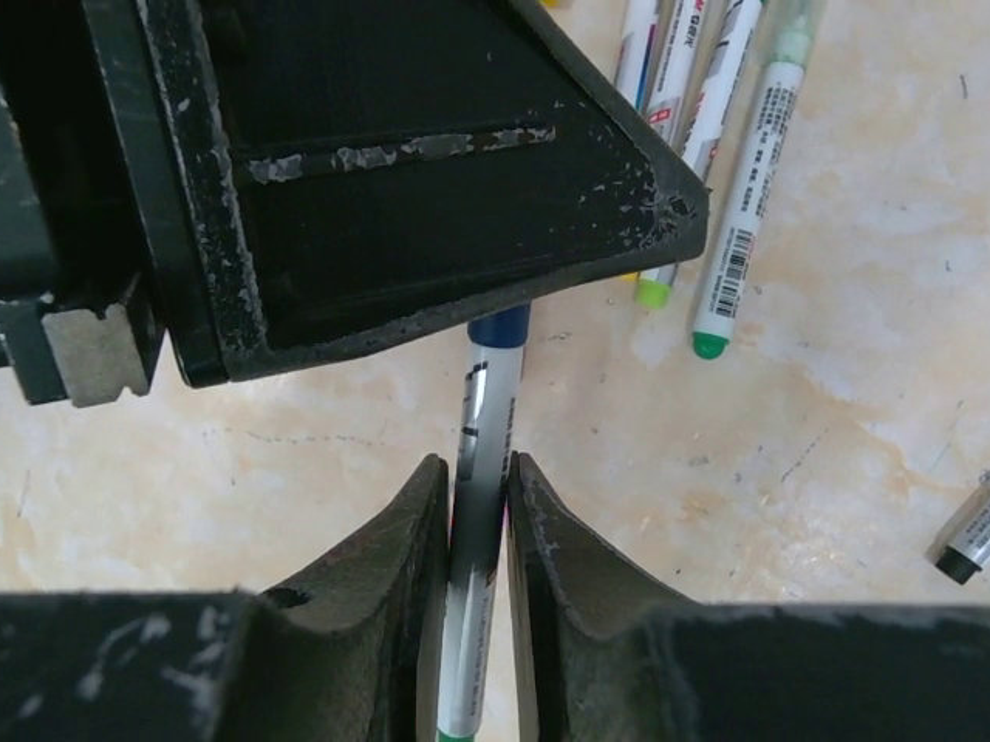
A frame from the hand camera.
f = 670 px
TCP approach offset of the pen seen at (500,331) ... 1.3 cm
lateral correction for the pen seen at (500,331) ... right by 0.4 cm
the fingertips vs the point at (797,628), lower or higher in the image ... higher
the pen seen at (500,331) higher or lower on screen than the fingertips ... higher
